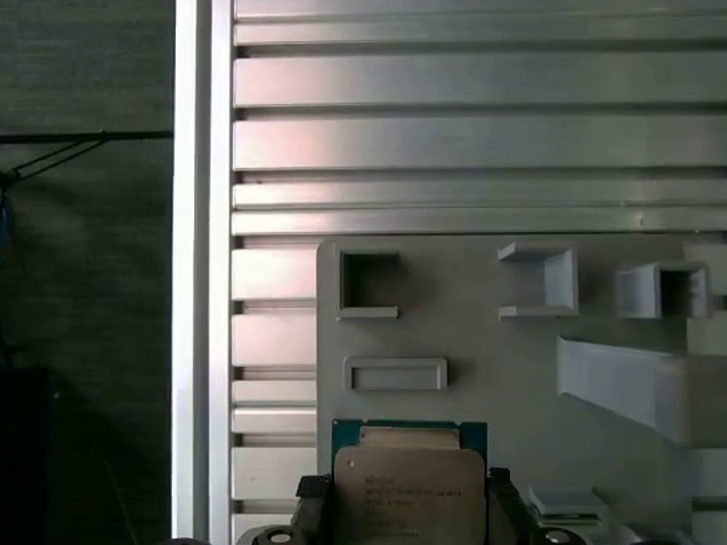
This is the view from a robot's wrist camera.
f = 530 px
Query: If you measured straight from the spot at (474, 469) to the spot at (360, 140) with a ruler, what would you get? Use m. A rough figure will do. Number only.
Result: 0.23
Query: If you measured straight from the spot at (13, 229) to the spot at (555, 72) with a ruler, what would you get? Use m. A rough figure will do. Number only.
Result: 1.29
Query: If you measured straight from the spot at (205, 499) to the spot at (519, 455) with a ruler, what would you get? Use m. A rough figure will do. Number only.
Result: 0.19
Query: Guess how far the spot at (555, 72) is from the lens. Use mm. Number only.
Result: 325
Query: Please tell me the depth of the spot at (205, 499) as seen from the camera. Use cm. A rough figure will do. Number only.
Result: 32
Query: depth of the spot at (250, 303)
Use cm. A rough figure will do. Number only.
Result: 33
